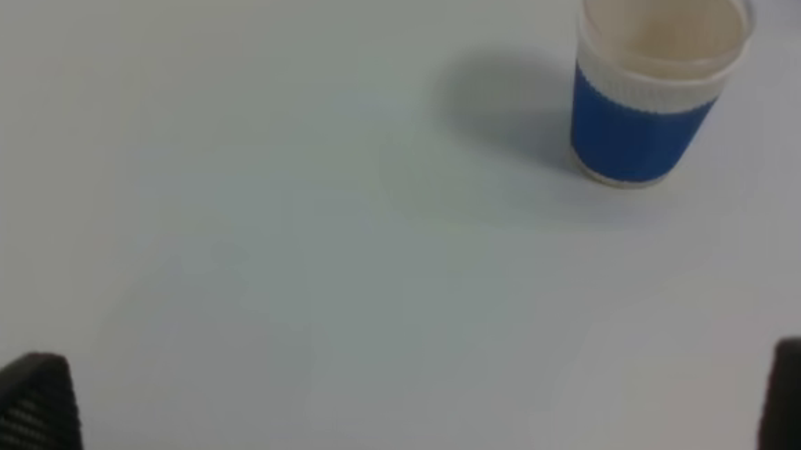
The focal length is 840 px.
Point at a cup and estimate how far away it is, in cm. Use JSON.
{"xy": [667, 24], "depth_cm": 37.2}
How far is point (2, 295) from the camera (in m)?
0.408
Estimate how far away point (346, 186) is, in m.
0.441
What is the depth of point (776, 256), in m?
0.401
